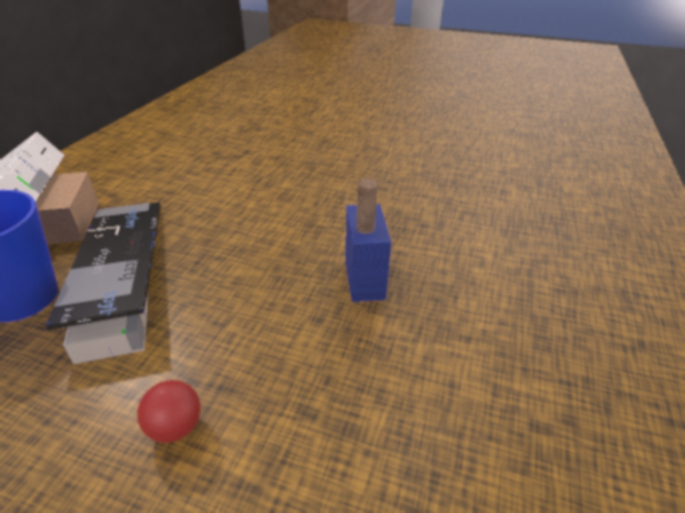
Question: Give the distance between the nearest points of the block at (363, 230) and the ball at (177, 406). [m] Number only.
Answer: 0.17

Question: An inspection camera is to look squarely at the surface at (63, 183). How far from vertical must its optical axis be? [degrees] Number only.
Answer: 0

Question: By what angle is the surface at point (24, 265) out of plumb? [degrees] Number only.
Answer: 8

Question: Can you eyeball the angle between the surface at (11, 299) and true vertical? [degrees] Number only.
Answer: 8

